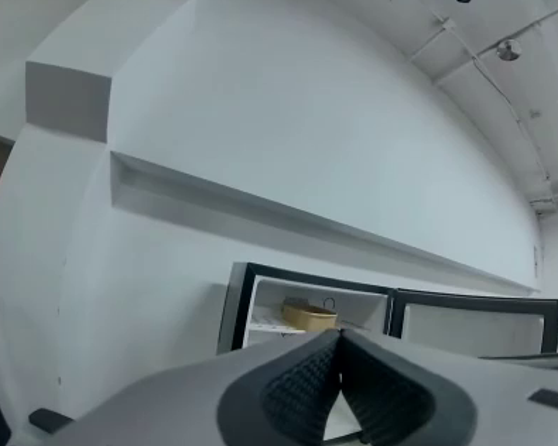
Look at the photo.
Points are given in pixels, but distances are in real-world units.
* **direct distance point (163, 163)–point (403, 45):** 190.9 centimetres.
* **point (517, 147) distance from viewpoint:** 148.9 centimetres.
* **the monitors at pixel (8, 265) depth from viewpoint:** Can't see any monitors.
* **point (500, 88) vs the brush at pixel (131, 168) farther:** Brush not visible.
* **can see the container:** Yes.
